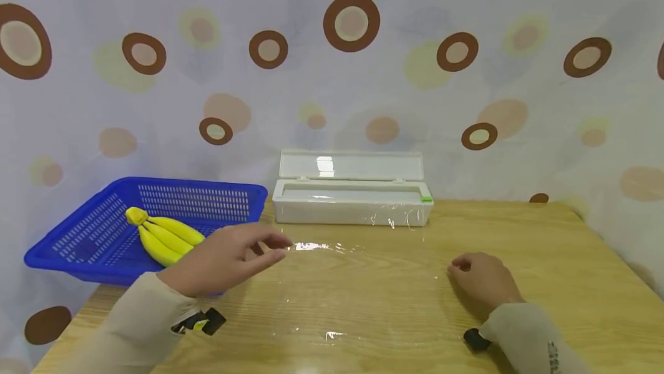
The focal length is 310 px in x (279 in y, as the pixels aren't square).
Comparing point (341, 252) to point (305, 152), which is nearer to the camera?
point (341, 252)

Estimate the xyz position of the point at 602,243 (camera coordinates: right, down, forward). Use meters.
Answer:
(0.557, 0.128, 0.657)

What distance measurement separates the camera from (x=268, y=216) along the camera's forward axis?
0.70 metres

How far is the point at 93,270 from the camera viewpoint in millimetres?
561

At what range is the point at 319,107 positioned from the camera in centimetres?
66.4

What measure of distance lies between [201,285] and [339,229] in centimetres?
39.2

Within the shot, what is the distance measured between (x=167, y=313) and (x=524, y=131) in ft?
2.45

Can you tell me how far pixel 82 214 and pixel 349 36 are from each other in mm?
623

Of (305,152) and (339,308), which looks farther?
(305,152)

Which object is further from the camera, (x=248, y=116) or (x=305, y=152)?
(x=305, y=152)

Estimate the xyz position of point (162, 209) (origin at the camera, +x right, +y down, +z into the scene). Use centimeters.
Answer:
(-37.2, 5.5, 66.5)

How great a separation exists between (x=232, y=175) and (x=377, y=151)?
356 mm

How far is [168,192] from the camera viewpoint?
0.68 m

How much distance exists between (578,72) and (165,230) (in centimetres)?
86.9

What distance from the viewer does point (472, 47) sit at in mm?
593

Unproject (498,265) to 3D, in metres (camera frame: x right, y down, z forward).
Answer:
(0.271, 0.142, 0.512)

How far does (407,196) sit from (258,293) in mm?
367

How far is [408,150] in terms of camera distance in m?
0.73

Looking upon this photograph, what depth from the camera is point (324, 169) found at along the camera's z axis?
83.50 inches

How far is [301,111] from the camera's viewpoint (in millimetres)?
669

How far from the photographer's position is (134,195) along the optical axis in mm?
673
